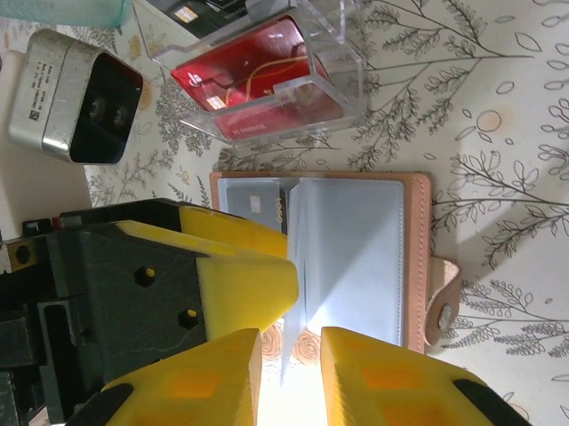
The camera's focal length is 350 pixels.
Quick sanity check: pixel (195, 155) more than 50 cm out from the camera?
no
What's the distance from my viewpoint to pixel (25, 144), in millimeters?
125 mm
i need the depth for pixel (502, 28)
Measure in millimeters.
137 mm
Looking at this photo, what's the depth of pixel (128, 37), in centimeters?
30.7 cm
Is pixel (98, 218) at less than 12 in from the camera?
yes
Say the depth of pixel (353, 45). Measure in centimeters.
17.6 cm
